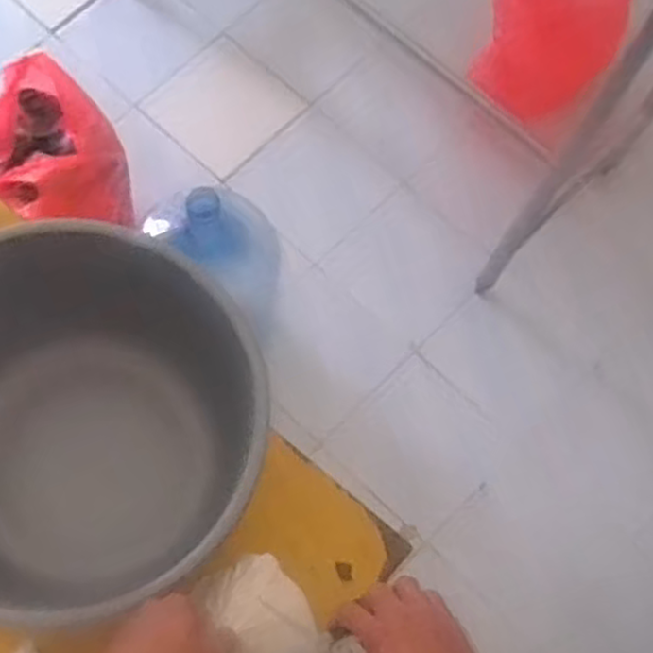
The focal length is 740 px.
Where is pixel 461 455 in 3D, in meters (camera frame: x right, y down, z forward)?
(0.289, 0.295, 1.631)

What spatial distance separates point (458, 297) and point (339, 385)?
13.42 inches

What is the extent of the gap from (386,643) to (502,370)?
1.24 metres

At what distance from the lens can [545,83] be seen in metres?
1.80

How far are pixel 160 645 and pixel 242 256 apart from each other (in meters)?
1.00

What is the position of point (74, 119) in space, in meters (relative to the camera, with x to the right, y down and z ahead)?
(-0.502, -0.389, 1.506)

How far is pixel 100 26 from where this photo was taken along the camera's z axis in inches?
79.46

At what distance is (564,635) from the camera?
150.0 centimetres

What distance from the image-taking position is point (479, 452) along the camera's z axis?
164.1 cm

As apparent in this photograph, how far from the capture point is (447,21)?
86.62 inches

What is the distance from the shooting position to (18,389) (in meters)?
0.79

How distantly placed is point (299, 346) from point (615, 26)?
0.85m

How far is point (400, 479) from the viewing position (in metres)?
1.60

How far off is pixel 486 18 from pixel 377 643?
1857 millimetres

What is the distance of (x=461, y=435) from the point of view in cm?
165.1

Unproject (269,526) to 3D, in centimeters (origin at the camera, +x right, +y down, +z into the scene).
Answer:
(-6.1, 21.7, 75.9)

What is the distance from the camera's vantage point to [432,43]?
89.65 inches
